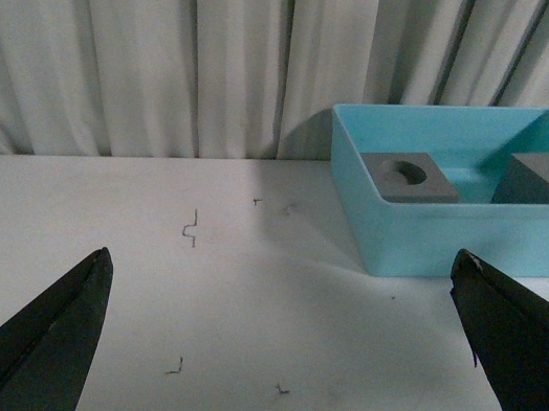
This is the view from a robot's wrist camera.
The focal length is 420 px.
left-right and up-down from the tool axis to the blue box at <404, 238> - 6.2 inches right and 7.8 inches down.
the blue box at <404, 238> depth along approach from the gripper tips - 9.5 inches.
